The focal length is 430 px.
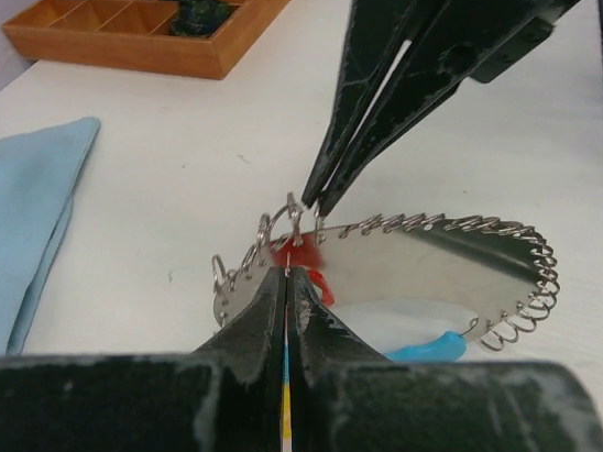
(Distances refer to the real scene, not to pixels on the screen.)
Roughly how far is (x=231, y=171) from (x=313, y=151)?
7.8 centimetres

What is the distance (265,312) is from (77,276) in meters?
0.298

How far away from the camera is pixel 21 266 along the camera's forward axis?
328 millimetres

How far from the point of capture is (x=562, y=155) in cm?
35.9

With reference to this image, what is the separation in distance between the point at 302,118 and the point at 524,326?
274 mm

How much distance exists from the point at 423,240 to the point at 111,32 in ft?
1.705

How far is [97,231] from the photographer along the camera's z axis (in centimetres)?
37.0

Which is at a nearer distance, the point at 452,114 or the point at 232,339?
the point at 232,339

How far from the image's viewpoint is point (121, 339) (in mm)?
301

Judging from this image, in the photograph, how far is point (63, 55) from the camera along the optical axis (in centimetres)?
56.3

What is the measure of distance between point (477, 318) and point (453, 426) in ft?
0.800

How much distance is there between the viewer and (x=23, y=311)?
1.041 feet

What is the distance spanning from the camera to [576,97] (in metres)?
0.401

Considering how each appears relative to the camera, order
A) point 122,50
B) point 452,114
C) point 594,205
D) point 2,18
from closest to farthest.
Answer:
point 594,205
point 452,114
point 122,50
point 2,18

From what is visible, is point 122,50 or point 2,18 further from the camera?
point 2,18

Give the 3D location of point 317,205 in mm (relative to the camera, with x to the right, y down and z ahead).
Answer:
(6, -8, 166)

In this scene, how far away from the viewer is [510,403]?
0.104ft

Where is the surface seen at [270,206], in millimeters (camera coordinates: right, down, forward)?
(-27, -17, 363)

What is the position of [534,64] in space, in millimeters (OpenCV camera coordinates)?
(240, -167, 441)

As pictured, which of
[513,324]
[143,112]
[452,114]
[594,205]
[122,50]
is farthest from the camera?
[122,50]

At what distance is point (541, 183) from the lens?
13.49 inches

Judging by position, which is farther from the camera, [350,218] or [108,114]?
[108,114]

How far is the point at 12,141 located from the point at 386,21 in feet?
1.557
